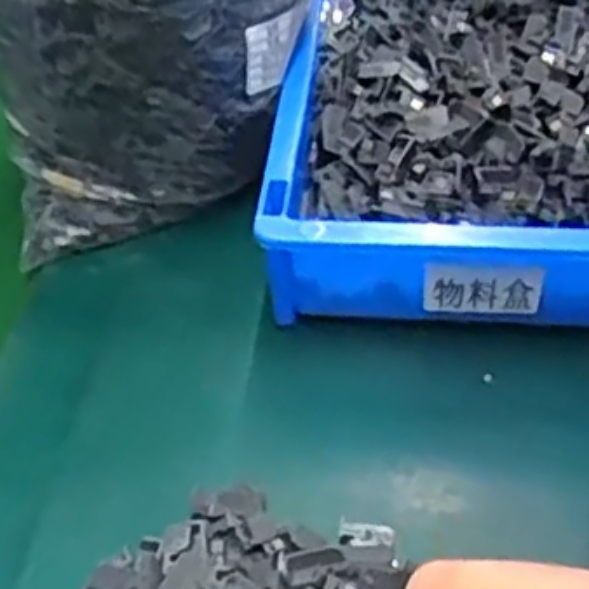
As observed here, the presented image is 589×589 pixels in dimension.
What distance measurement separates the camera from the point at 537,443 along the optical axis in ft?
1.392

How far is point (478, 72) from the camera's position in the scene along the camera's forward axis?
0.503m

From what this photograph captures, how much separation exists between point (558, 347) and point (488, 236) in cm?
7.6

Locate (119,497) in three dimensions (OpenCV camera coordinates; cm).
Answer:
(-7.1, 8.2, 40.0)

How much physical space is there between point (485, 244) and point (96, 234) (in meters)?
0.204

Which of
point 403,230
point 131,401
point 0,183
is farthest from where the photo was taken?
point 0,183

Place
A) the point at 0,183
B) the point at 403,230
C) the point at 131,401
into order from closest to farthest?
the point at 403,230, the point at 131,401, the point at 0,183

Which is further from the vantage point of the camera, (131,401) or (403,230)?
(131,401)

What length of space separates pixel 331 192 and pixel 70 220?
131 millimetres

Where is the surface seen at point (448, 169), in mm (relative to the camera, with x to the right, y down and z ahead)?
(73, -58, 467)

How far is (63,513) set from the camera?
0.398 meters

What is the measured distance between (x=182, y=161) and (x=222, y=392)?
4.53 inches

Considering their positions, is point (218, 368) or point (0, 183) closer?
point (218, 368)

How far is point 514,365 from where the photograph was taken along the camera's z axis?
437 mm

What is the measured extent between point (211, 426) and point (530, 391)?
0.141m

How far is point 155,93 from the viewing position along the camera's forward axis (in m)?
0.444

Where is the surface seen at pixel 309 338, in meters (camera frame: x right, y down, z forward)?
(0.007, 0.021, 0.453)

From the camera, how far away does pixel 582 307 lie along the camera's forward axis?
0.427 meters

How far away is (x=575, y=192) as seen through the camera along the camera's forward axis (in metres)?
0.448

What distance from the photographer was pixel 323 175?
1.550ft

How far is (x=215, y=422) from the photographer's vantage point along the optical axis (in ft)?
1.404

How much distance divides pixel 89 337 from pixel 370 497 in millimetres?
159

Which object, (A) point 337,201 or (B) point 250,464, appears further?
(A) point 337,201
